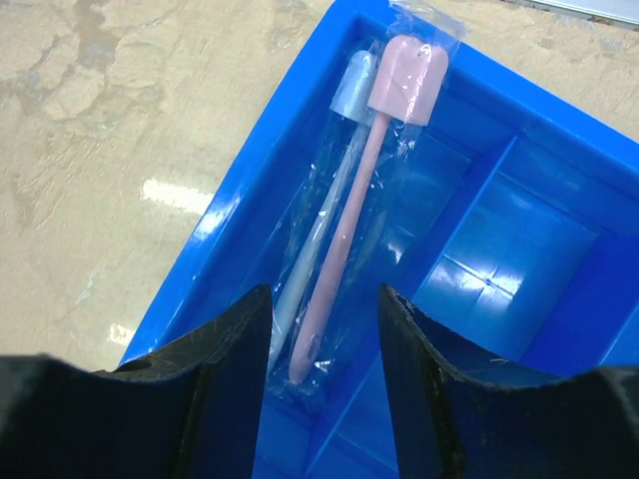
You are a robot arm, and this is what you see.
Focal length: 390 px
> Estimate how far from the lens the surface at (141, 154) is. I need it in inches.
~9.6 in
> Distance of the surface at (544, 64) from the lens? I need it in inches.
~9.0 in
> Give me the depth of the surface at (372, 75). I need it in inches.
~6.0 in
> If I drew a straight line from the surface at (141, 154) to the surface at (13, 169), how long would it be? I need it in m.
~0.085 m
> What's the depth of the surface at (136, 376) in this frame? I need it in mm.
~64 mm
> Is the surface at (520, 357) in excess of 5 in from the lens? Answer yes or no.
yes
